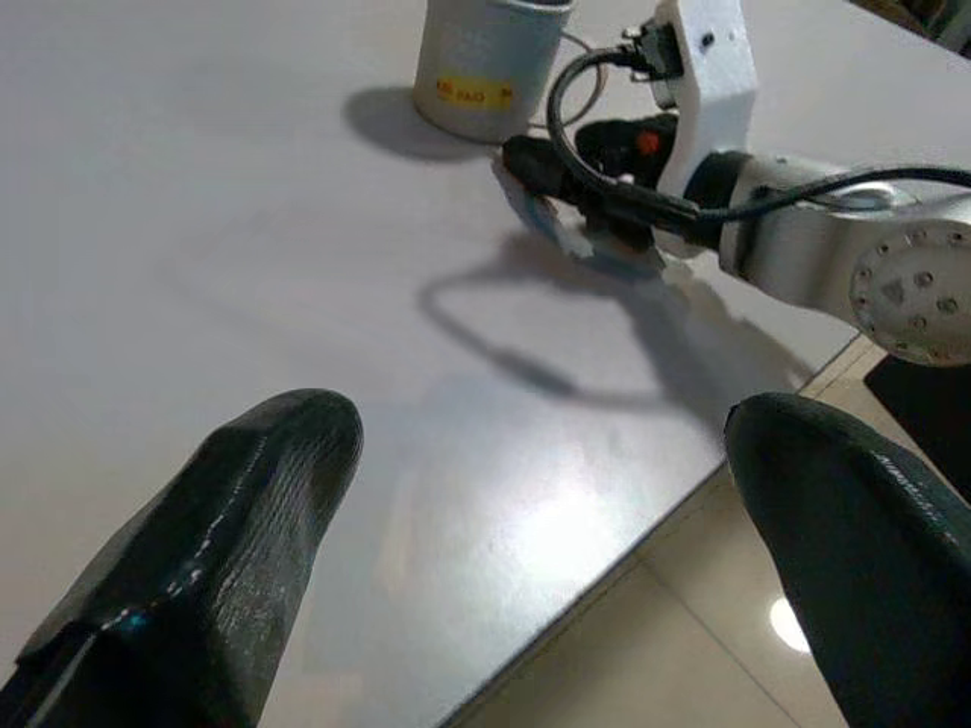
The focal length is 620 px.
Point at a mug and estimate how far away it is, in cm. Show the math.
Position in the image: (486, 59)
Edges: (416, 72), (549, 72)
Size in the image = 549 - 416 = 133 px
Physical size ~ 7.3 cm
Depth = focal length * physical size / size in the image = 620 * 7.3 / 133 = 34.0 cm
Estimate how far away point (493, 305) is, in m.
0.267
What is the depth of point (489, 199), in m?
0.313
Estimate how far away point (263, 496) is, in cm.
6.8
